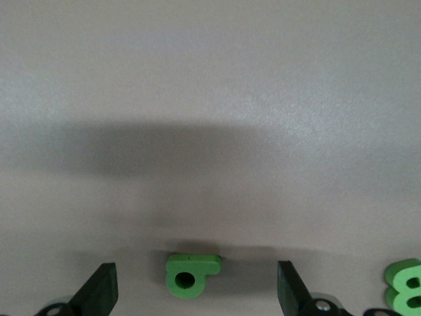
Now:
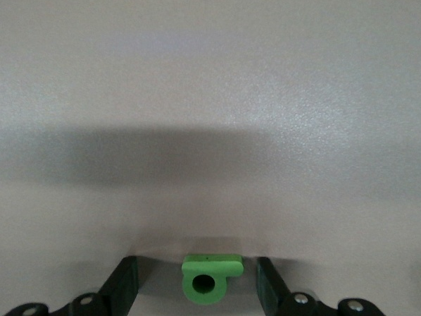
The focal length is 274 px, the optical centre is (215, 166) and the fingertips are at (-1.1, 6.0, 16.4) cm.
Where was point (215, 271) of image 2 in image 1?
[195, 269]
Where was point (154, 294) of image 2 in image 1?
[143, 280]
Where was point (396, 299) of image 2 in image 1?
[356, 298]
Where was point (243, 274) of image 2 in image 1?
[221, 273]
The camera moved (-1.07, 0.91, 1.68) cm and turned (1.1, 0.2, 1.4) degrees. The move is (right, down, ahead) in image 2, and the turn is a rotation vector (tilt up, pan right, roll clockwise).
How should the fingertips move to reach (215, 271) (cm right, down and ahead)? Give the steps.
In image 1: (195, 269)
Lens distortion: small
Corrected for the turn = (195, 269) rotated by (-1.1, -0.2, -1.4) degrees = (196, 276)
Shift in x = 196 − 215 = -19 px
Pixels from centre = 196 − 215 = -19 px
Depth = (focal length × move right − pixels from centre × move ahead) ÷ shift = (274 × (-1.07) − (-19) × 1.68) ÷ (-19) = (-293.18 − (-31.92)) ÷ (-19) = -261.26 ÷ (-19) = 13.8 cm
Right of the camera = (x − centre x) × depth ÷ focal length = (215 − 215) × 13.8 ÷ 274 = 0.0 cm
Down from the camera = (y − centre y) × depth ÷ focal length = (271 − 166) × 13.8 ÷ 274 = 5.3 cm
Offset = (right, down, depth) − fingertips = (0.0, 5.3, 13.8) − (-1.1, 6.0, 16.4) = (1.1, -0.7, -2.6) cm
Would closing now pinch that exact spot? maybe
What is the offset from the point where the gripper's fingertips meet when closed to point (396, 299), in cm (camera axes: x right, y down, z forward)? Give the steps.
In image 1: (356, 298)
Lens distortion: small
Corrected for the turn = (356, 298) rotated by (-1.1, -0.2, -1.4) degrees = (359, 301)
Shift in x = 359 − 396 = -37 px
Pixels from centre = 359 − 215 = 144 px
Depth = (focal length × move right − pixels from centre × move ahead) ÷ shift = (274 × (-1.07) − 144 × 1.68) ÷ (-37) = (-293.18 − 241.92) ÷ (-37) = -535.1 ÷ (-37) = 14.5 cm
Right of the camera = (x − centre x) × depth ÷ focal length = (396 − 215) × 14.5 ÷ 274 = 9.6 cm
Down from the camera = (y − centre y) × depth ÷ focal length = (299 − 166) × 14.5 ÷ 274 = 7.0 cm
Offset = (right, down, depth) − fingertips = (9.6, 7.0, 14.5) − (-1.1, 6.0, 16.4) = (10.7, 1.0, -1.9) cm
Would closing now pinch that exact spot? no
